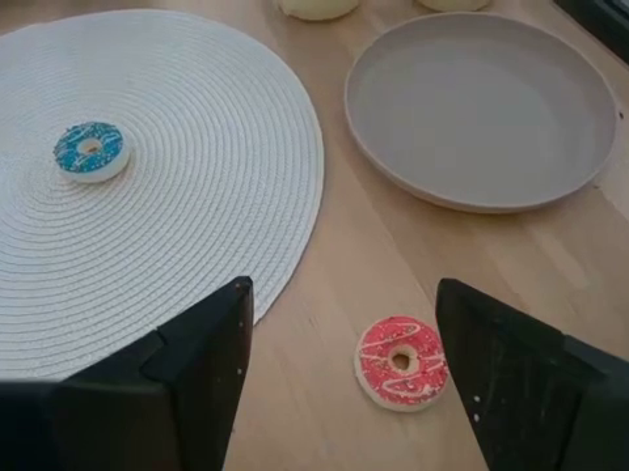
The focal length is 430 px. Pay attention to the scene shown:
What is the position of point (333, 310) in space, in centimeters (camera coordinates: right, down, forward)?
(1.1, 4.4, 24.9)

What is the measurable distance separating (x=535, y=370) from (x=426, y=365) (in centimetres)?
15.5

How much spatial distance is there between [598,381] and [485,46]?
1.131 feet

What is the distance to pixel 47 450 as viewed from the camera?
0.114ft

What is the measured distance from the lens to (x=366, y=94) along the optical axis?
1.038 feet

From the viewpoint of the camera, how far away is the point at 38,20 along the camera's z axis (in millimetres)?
398

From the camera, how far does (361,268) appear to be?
26.1cm

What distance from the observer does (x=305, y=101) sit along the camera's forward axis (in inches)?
12.94

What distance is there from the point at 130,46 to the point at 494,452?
1.340 ft

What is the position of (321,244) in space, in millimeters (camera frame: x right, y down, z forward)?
(4, 5, 271)

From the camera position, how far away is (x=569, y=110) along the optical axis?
306 mm

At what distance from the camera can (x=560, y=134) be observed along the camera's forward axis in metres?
0.30

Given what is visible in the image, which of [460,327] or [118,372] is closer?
[118,372]

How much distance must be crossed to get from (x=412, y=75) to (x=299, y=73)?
90 mm

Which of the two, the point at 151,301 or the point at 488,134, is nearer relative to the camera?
the point at 151,301

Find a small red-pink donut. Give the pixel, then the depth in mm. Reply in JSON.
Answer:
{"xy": [402, 363], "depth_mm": 225}

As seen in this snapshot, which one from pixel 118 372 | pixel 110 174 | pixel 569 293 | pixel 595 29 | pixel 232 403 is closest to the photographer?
pixel 118 372

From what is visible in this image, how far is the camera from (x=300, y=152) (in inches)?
12.00
